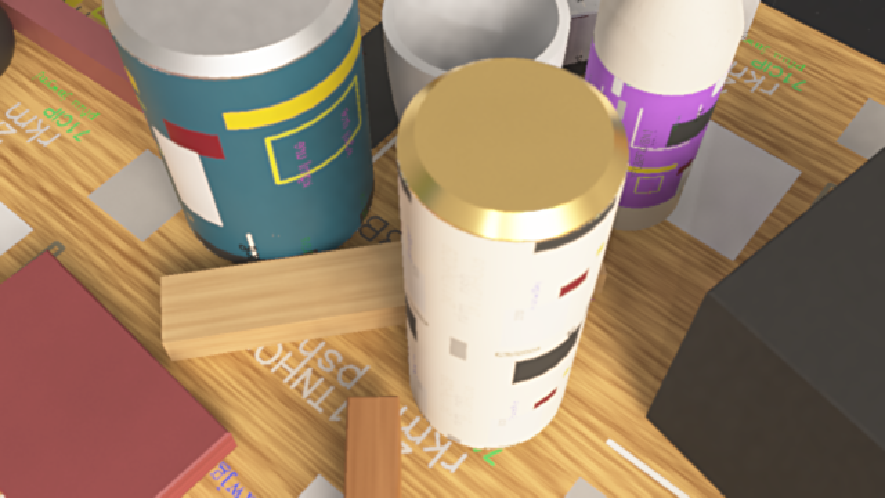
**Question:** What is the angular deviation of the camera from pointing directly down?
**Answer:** 32 degrees

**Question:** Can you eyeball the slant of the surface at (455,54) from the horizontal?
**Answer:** 82 degrees

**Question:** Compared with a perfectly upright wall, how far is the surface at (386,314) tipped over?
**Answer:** 2 degrees

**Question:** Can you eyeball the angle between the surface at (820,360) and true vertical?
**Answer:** 90 degrees

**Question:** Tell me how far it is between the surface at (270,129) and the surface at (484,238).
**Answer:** 0.10m

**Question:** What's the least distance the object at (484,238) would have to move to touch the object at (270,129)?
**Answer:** 0.05m

